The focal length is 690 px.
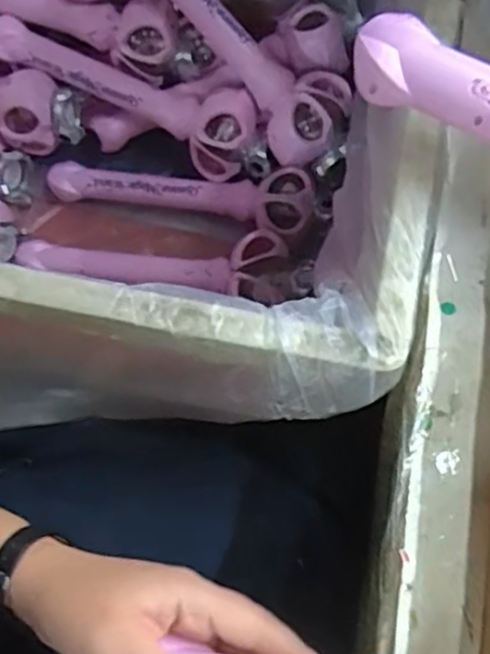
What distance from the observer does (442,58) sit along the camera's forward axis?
415 mm

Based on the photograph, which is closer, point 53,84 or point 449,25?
point 449,25

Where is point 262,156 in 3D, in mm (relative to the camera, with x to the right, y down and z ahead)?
(20, -198, 845)

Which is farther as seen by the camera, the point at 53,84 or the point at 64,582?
the point at 53,84

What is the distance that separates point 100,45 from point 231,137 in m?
0.185

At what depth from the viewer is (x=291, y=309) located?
16.92 inches

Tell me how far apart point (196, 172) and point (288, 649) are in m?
0.694

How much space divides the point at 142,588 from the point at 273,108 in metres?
0.631

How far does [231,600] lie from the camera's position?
11.51 inches

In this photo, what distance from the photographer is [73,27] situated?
830 mm

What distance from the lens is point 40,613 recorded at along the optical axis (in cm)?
29.2

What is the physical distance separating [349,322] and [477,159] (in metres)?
0.171

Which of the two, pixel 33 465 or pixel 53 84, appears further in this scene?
pixel 53 84

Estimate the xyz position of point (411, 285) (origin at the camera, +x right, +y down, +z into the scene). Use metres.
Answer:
(0.104, -0.024, 0.441)

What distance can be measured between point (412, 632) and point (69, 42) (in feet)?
2.449

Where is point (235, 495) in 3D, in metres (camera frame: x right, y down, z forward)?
(-0.008, 0.131, 0.517)

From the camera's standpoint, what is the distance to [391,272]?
44.0 centimetres

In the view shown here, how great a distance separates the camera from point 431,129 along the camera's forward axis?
478mm

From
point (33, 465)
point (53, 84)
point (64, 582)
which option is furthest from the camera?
point (53, 84)

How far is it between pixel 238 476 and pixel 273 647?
0.232 m

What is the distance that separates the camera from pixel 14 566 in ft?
1.017

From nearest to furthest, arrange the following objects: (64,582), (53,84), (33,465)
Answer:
(64,582) < (33,465) < (53,84)

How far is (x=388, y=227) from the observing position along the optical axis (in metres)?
0.456
